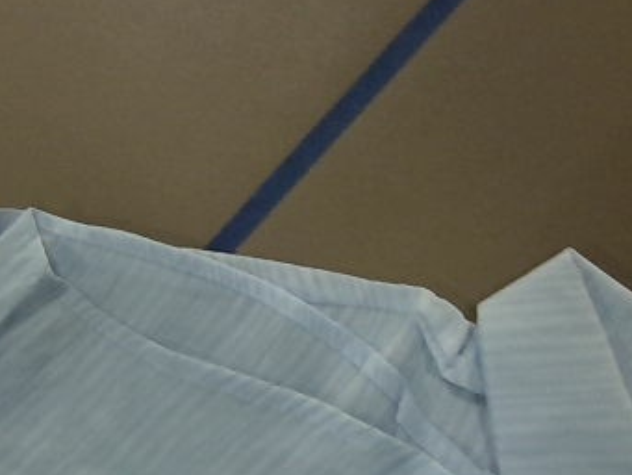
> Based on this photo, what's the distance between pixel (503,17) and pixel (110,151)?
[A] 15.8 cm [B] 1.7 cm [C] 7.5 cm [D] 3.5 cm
A
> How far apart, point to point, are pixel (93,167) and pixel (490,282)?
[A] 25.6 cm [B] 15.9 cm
B
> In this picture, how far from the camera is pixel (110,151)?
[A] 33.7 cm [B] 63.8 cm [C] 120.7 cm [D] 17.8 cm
A
